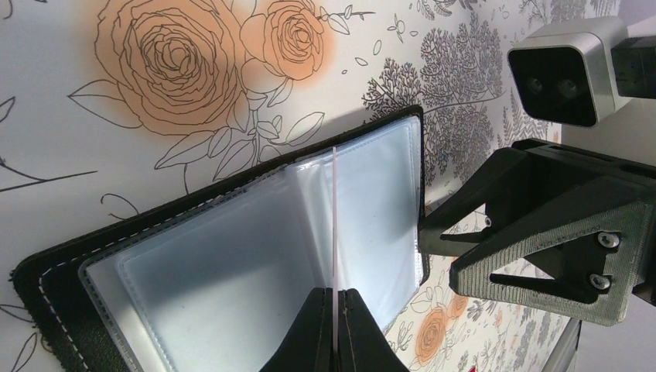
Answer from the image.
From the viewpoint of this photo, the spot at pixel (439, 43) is 18 centimeters away.
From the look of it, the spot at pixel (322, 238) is 12 centimeters from the camera.
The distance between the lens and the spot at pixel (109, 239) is 8 centimeters.
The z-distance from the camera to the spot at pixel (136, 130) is 9 centimeters.
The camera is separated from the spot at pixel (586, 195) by 14 centimeters.
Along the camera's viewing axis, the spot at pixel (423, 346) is 22 centimeters out.
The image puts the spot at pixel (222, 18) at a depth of 10 centimeters.
